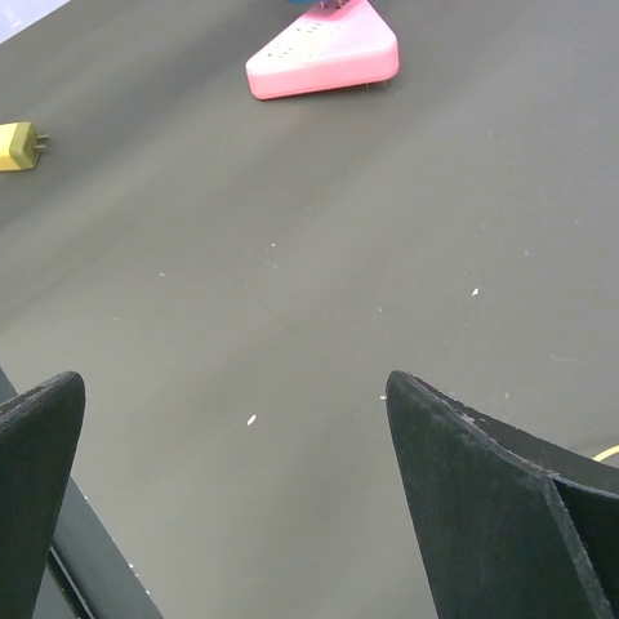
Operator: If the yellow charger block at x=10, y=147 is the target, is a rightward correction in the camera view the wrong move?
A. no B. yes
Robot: B.
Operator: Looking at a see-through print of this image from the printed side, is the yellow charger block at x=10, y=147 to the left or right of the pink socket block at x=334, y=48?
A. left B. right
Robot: A.
